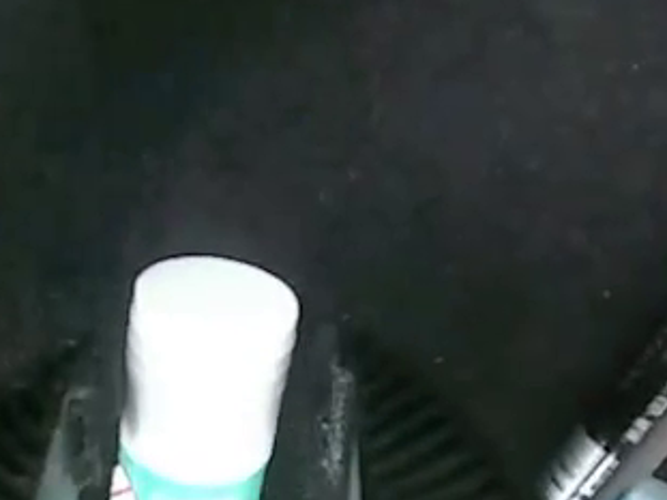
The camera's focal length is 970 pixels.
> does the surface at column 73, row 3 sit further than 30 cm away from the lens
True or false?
false
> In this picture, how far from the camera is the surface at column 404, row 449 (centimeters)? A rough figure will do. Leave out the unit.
11
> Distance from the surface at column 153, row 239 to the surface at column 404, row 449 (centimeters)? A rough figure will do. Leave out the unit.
4
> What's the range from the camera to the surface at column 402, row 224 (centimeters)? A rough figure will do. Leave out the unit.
13
